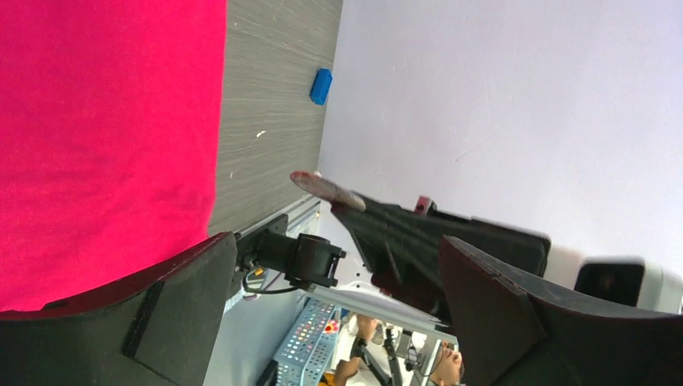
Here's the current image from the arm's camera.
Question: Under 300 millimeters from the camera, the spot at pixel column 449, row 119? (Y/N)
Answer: N

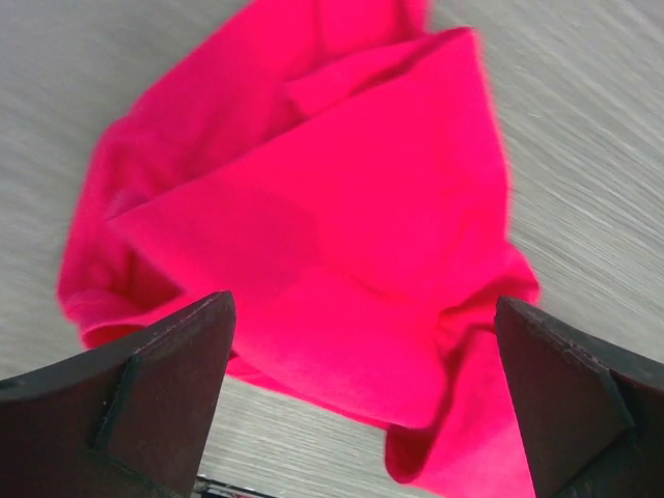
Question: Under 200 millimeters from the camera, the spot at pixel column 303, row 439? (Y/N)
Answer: N

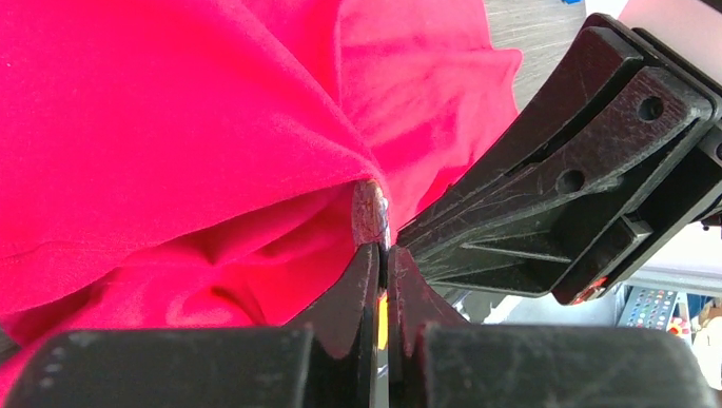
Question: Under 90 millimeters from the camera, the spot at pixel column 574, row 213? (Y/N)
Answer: N

